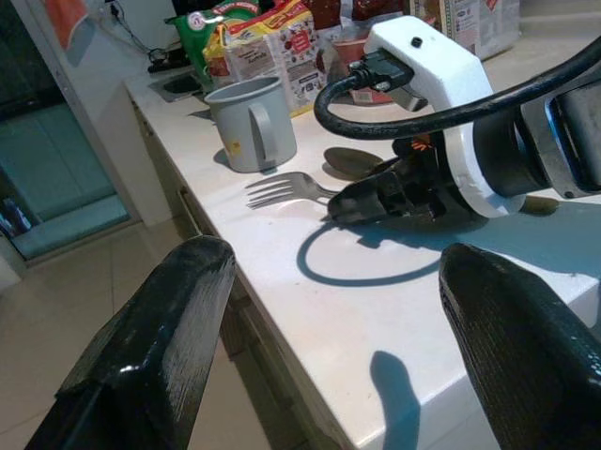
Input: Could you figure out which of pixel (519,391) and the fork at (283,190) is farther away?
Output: The fork at (283,190)
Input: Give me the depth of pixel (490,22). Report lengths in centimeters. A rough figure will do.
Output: 52 cm
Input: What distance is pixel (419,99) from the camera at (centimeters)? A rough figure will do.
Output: 19 cm
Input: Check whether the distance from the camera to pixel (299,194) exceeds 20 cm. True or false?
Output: True
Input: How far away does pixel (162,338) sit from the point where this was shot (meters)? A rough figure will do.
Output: 0.06 m
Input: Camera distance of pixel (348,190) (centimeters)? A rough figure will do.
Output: 25 cm
